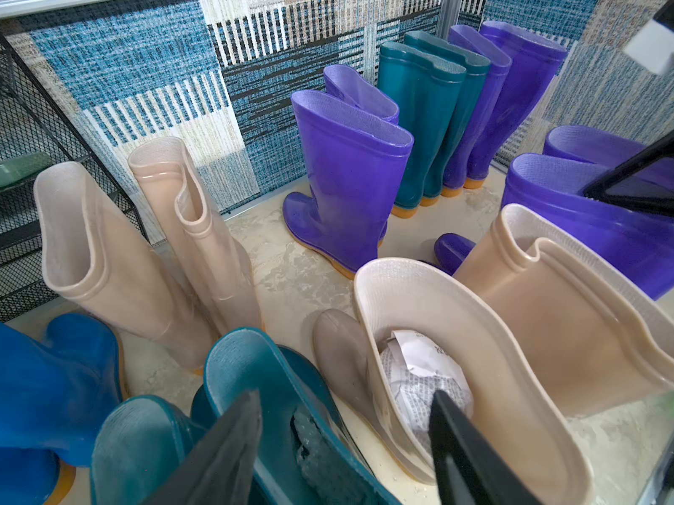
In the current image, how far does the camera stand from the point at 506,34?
0.492 m

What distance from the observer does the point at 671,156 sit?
0.683ft

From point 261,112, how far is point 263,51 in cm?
10.0

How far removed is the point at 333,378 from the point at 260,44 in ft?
1.772

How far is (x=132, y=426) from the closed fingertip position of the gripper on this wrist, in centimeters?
12.2

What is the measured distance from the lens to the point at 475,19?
644 millimetres

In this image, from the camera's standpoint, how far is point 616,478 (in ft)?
1.099

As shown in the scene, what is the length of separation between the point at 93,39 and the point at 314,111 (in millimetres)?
314

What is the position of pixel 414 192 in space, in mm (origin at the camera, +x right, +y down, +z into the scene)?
(155, -113, 556)

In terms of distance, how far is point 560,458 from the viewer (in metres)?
0.143

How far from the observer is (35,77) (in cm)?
35.5

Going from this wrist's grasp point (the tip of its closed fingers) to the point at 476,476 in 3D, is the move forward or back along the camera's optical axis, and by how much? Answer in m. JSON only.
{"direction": "back", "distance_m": 0.035}

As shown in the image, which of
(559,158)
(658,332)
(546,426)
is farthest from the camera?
(559,158)

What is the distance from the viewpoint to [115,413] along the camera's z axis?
146 millimetres

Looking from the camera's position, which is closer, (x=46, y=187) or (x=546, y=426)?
(x=546, y=426)

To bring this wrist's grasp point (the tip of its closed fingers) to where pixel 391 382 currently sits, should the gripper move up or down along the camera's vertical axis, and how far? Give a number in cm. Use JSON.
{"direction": "down", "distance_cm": 4.8}

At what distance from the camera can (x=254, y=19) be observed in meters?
0.468

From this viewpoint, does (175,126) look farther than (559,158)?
Yes

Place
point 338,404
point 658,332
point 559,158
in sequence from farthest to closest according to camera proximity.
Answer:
point 338,404 → point 559,158 → point 658,332

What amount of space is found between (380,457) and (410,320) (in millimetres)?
225

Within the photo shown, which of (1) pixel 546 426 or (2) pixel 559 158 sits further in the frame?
(2) pixel 559 158

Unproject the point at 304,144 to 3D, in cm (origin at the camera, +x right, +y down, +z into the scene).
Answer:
(-4.3, -13.7, 38.1)

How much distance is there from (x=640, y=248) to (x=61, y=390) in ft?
1.806

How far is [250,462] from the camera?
89 mm

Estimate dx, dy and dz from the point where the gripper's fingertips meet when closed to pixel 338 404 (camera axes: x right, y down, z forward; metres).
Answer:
(0.000, 0.150, 0.303)

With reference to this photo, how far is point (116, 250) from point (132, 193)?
1.049ft

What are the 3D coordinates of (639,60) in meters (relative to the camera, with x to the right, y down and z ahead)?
(0.220, -0.130, 0.194)
